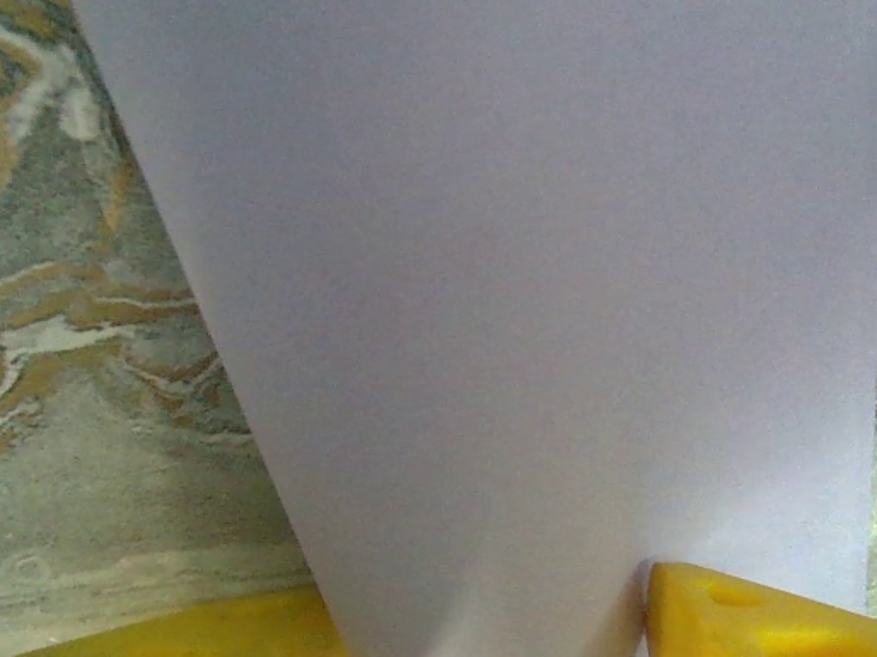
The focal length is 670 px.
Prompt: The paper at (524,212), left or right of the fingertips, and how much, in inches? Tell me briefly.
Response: For the paper: 0.2 inches right.

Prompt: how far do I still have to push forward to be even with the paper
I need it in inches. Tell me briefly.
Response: Roughly 0.3 inches.

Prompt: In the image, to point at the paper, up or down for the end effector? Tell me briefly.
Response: That's a move up.

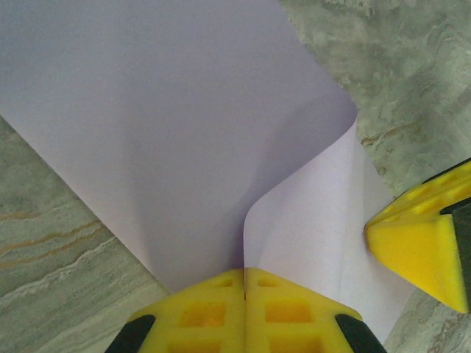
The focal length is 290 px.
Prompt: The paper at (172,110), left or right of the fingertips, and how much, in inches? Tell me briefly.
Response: For the paper at (172,110): 0.9 inches left.

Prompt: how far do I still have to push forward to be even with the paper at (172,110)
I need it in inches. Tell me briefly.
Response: Roughly 0.9 inches.

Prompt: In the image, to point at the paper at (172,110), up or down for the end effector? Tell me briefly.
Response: That's a move up.

